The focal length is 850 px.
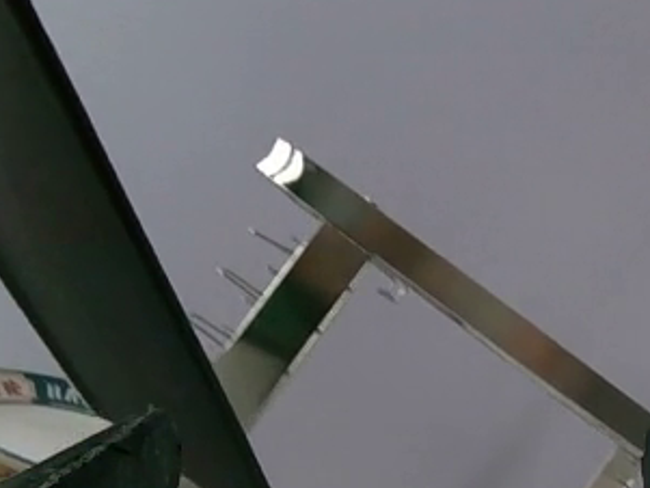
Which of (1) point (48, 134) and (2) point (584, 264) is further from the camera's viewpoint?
(2) point (584, 264)

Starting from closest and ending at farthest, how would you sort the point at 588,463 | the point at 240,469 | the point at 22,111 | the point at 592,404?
the point at 22,111
the point at 240,469
the point at 592,404
the point at 588,463

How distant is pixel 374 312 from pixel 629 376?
0.809ft

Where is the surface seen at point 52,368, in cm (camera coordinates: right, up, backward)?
(-24.3, -11.4, -79.4)

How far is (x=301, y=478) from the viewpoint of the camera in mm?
770

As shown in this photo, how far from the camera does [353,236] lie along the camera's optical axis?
415 mm

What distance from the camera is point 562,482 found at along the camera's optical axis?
2.483ft

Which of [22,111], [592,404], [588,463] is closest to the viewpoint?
[22,111]

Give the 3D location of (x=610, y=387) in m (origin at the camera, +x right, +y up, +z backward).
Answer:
(0.144, -0.072, -0.410)

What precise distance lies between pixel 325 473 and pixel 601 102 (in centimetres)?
42.8

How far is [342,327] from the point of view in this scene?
0.777 m

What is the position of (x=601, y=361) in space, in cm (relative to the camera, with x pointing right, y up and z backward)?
(25.8, -10.9, -76.2)

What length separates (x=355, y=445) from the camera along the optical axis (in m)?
0.769

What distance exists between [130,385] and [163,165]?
1.946 ft

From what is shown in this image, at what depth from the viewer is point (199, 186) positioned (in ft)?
2.603

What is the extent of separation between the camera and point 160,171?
2.613ft

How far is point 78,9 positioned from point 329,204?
1.584 feet

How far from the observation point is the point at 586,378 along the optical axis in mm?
409

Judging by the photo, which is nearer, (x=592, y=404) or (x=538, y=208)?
(x=592, y=404)

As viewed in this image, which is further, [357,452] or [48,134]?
[357,452]

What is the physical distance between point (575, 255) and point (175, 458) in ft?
2.196

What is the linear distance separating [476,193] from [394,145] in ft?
0.283

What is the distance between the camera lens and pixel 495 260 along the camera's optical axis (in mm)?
774
